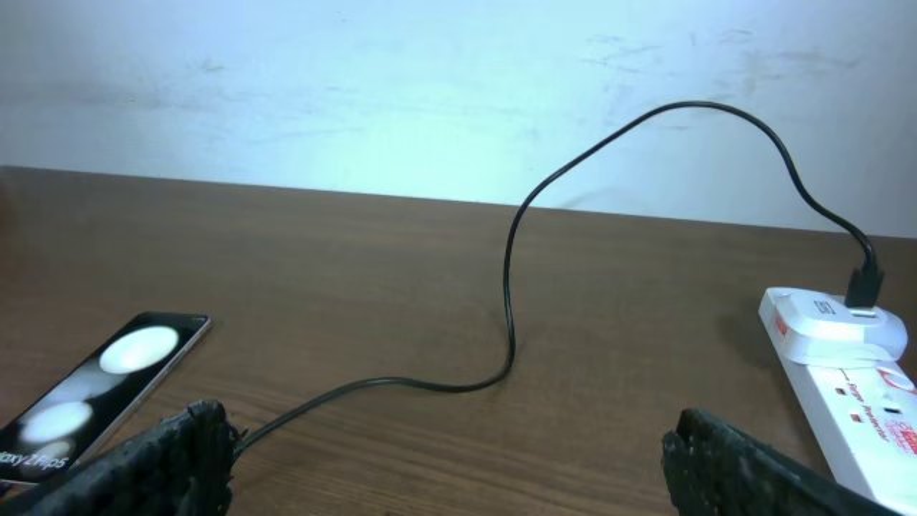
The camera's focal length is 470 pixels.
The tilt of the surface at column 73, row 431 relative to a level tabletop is 2°.
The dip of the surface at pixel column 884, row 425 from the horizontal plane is 1°.
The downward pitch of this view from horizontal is 29°.
